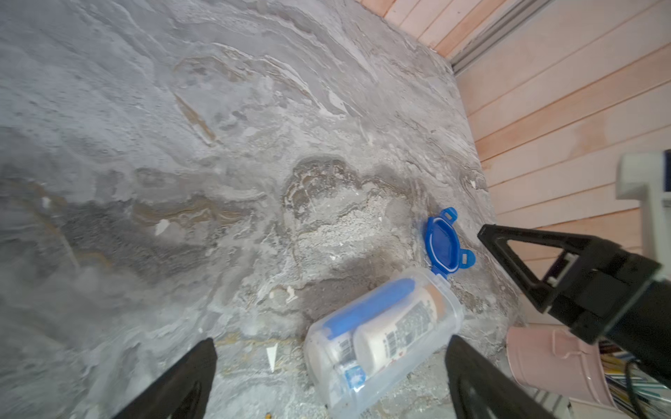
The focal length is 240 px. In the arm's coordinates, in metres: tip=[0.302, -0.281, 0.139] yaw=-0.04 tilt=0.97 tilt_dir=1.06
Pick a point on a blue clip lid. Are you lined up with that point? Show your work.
Blue clip lid: at (451, 258)
Where the gripper would land if it went straight down: (245, 327)
Error right in the picture ≈ 0.305 m
Error up in the picture ≈ 0.081 m
Picture right, in the arm's axes = (cos(yaw), sin(yaw)) = (cos(-0.04), sin(-0.04)) = (0.999, -0.040)
Picture up, in the arm's axes = (-sin(yaw), cos(yaw)) = (0.040, 0.999)
Move = error right × picture right + error up × picture up = 0.305 × (0.999, -0.040) + 0.081 × (0.040, 0.999) = (0.308, 0.069) m
New position = tip + move = (0.302, -0.281) + (0.308, 0.069) = (0.610, -0.212) m
Distance to move = √(0.308² + 0.069²) = 0.316 m
Lined up (within 0.02 m)? 0.316 ≥ 0.02, so no
